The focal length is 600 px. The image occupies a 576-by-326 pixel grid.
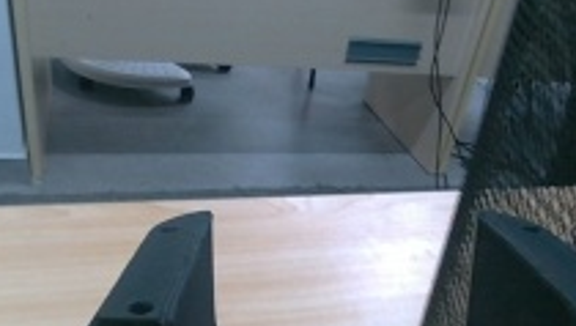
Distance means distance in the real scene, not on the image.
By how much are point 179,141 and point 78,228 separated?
142.1 cm

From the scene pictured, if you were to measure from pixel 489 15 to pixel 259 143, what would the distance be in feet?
2.438

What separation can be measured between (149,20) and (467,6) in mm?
812

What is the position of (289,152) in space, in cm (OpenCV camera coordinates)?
(0.4, -3.0, 183.9)

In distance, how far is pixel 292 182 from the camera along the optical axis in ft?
5.541

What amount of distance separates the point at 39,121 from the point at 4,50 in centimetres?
21.4

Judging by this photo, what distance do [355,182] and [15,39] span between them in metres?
0.952

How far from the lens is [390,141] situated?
202.7 cm

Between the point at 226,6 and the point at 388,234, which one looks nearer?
the point at 388,234

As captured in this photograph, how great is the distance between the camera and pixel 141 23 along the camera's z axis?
1.418 meters

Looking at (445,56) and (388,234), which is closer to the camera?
(388,234)

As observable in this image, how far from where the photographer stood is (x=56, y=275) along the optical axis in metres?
0.355

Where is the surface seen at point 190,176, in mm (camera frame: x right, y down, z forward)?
(-267, 40, 1638)

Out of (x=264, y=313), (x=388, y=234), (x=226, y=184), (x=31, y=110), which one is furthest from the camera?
(x=226, y=184)

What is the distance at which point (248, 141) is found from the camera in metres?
1.869

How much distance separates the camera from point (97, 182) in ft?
5.066

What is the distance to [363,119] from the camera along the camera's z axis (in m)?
2.141

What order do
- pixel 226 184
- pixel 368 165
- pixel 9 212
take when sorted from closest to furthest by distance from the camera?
pixel 9 212, pixel 226 184, pixel 368 165

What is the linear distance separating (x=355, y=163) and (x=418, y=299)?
1.462m

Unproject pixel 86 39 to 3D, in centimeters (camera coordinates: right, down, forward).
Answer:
(-46.5, -28.1, 140.4)

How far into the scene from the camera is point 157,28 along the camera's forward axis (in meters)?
1.432

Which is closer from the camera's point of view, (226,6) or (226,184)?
(226,6)

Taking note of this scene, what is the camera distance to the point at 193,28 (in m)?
1.452
